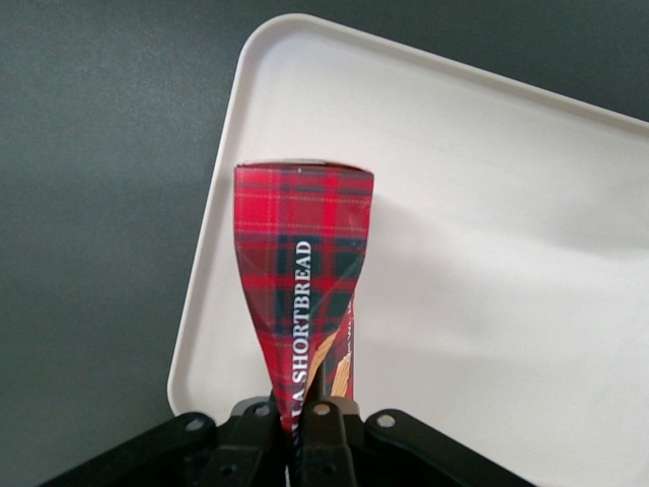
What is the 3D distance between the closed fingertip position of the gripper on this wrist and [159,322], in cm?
12.9

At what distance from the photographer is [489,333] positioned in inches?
10.57

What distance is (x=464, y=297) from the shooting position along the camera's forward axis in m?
0.263

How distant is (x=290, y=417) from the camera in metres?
0.120

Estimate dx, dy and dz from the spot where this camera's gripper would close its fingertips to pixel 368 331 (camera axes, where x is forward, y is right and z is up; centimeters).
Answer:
(9.8, 4.0, -0.2)

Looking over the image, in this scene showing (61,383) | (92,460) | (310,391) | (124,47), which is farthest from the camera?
(61,383)

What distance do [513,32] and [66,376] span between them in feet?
1.165

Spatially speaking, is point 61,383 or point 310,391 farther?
point 61,383

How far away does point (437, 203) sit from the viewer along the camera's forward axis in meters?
0.252

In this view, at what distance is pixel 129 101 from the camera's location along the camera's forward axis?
0.229 m

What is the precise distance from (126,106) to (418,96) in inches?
6.86

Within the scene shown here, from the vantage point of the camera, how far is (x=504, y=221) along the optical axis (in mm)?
257

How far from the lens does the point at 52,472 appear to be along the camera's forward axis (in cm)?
26.0

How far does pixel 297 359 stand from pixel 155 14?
21.7cm

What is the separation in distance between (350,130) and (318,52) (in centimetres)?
4.9

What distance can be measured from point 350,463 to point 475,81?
0.232 m

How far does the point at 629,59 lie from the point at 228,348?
315 mm

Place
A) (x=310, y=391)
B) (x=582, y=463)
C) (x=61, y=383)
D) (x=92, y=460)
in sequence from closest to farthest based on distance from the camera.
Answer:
(x=92, y=460) → (x=310, y=391) → (x=61, y=383) → (x=582, y=463)

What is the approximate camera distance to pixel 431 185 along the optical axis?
0.819 ft

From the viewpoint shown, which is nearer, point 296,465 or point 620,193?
point 296,465

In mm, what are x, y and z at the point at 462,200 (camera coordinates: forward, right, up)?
(253, 87, 31)

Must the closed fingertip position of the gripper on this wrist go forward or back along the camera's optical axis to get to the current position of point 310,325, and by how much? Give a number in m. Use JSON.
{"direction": "back", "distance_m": 0.048}

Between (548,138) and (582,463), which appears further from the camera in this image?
(582,463)

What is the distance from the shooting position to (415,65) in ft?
0.780

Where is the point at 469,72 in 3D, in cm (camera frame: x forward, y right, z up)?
(23.7, 8.6, 10.7)

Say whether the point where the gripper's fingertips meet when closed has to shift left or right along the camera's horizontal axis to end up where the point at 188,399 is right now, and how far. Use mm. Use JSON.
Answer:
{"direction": "left", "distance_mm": 79}

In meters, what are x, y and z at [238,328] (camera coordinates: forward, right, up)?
(0.253, -0.057, -0.051)
